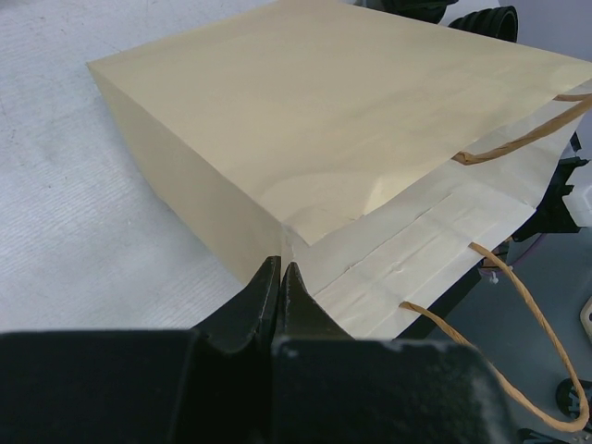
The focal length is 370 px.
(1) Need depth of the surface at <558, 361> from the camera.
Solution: 633 mm
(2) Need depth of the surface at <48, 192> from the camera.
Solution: 316 mm
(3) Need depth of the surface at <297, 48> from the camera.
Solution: 243 mm
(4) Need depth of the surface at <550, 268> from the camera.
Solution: 630 mm
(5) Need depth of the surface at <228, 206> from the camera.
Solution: 160 mm
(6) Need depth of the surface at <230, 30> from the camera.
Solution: 295 mm
